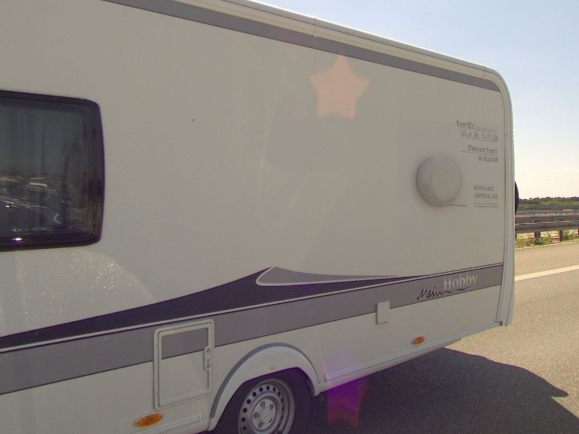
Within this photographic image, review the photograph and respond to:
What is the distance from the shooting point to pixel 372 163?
351 cm

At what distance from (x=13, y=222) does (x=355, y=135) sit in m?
2.02

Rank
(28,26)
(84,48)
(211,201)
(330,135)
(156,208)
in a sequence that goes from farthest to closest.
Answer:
(330,135)
(211,201)
(156,208)
(84,48)
(28,26)

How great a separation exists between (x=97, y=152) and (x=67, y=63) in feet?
1.30

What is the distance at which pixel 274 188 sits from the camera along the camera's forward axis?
295cm

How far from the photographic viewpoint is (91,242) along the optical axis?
2351 mm

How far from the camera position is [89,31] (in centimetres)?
234

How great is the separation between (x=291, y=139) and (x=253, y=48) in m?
0.52

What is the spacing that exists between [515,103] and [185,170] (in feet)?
10.4

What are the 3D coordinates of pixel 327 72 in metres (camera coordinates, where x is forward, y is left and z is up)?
(3.25, -0.23, 0.84)

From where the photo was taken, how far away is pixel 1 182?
214cm

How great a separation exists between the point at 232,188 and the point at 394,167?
4.28ft

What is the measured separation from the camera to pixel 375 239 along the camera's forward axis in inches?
140

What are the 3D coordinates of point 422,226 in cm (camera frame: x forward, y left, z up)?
(387, -95, -7)

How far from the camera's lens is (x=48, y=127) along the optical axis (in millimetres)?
2327

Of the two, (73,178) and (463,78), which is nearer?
(73,178)

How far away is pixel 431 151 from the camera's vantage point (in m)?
3.92

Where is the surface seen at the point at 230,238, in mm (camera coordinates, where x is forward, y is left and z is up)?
(2831, 305, -104)

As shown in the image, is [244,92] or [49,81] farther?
[244,92]

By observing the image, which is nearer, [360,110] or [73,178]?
[73,178]

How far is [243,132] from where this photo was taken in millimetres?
2825

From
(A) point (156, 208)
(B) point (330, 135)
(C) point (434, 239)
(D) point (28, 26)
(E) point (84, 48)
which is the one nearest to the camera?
(D) point (28, 26)

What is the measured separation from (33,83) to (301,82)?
4.80ft
